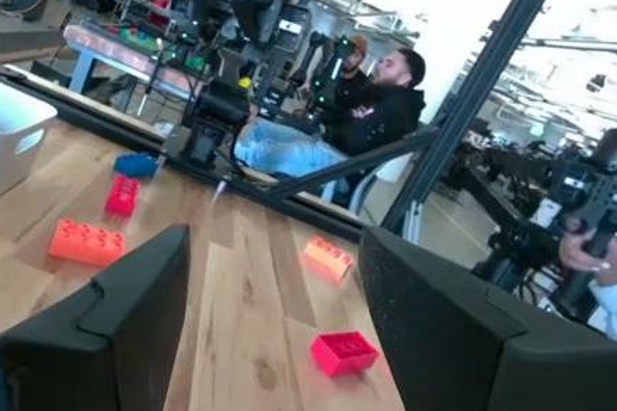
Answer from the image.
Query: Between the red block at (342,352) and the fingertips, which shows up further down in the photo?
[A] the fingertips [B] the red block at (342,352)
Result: B
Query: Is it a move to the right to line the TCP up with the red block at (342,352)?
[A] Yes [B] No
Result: A
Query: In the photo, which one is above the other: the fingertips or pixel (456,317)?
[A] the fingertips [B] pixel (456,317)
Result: A
